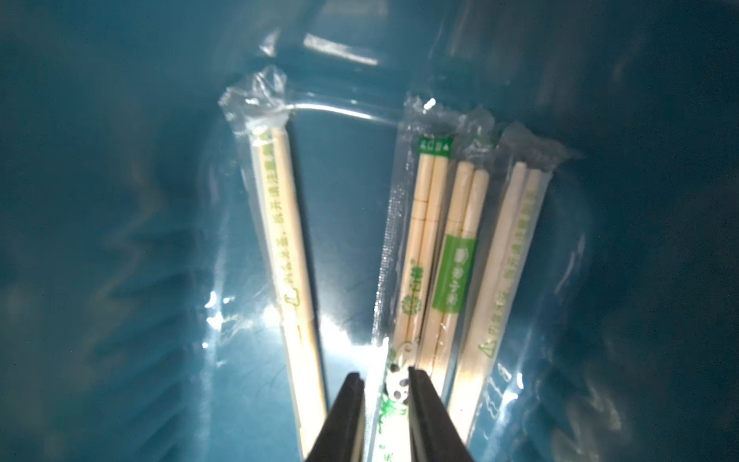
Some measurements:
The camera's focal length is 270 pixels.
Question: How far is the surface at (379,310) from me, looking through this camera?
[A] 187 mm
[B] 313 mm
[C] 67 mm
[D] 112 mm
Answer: D

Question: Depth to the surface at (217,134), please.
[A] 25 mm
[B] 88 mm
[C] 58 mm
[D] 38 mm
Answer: B

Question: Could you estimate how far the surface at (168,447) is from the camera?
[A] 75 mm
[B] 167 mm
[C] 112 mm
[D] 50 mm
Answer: C

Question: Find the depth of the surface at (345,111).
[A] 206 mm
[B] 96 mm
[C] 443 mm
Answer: B

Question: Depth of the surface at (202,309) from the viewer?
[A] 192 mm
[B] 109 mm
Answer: B

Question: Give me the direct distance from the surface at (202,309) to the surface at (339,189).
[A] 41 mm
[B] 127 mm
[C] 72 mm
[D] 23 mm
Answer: C

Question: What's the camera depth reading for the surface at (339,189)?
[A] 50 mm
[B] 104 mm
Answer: B

